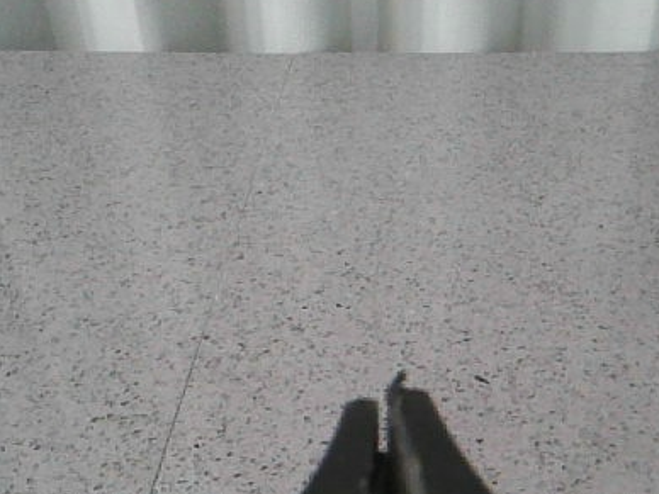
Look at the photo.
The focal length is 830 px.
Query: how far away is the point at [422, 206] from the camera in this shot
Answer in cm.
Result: 46.3 cm
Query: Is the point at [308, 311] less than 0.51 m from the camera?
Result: yes
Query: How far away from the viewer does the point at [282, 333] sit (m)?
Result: 0.380 m
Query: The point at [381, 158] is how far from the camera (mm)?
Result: 509 mm
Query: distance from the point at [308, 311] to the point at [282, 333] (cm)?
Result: 1.9 cm
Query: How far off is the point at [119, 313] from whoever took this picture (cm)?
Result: 39.7 cm
